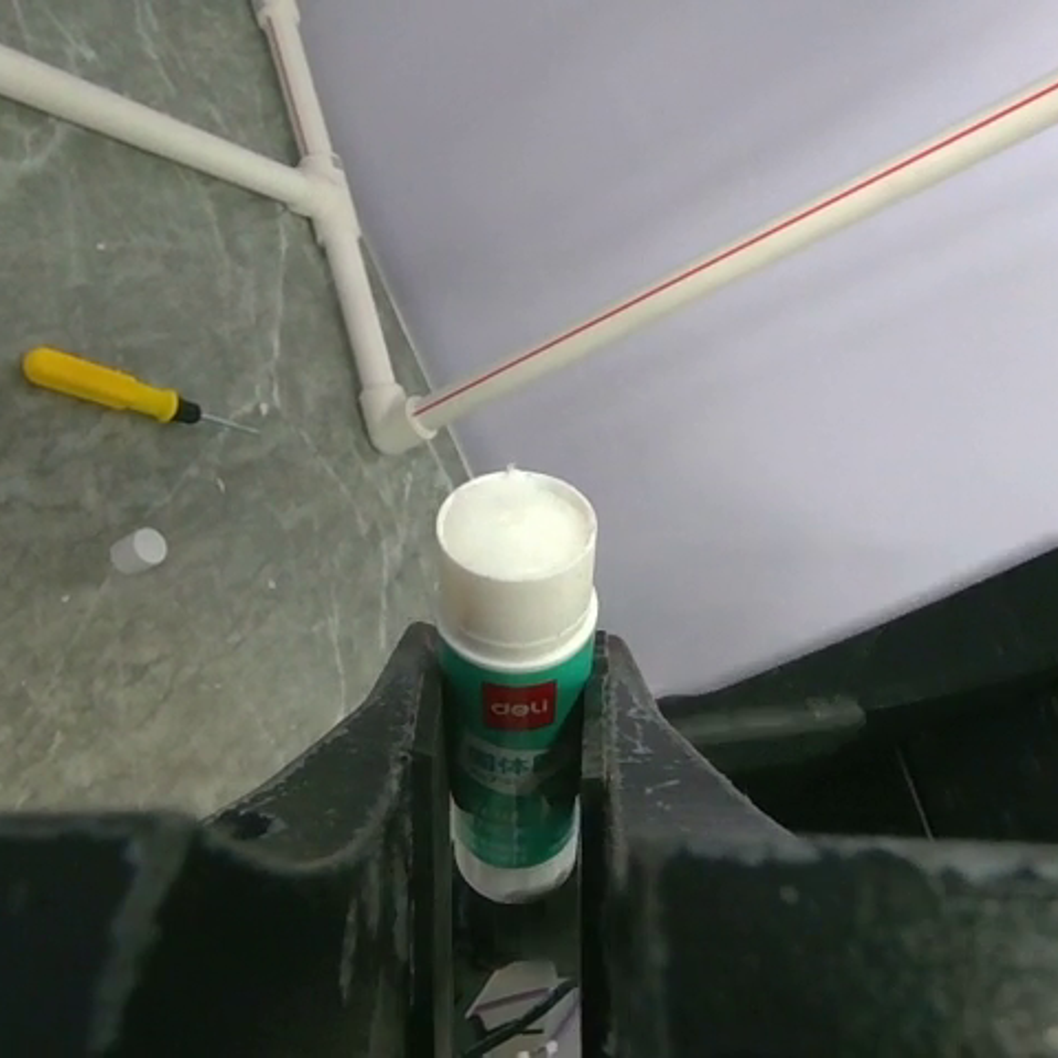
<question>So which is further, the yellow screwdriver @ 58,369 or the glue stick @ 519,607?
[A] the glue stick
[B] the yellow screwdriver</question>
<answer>B</answer>
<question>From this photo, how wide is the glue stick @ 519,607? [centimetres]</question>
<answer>1.7 cm</answer>
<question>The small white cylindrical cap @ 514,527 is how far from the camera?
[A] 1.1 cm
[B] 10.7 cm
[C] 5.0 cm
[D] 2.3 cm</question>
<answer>B</answer>
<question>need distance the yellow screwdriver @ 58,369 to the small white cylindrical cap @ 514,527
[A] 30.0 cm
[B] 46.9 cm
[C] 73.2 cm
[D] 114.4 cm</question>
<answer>B</answer>
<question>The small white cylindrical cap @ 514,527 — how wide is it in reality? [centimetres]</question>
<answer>1.7 cm</answer>
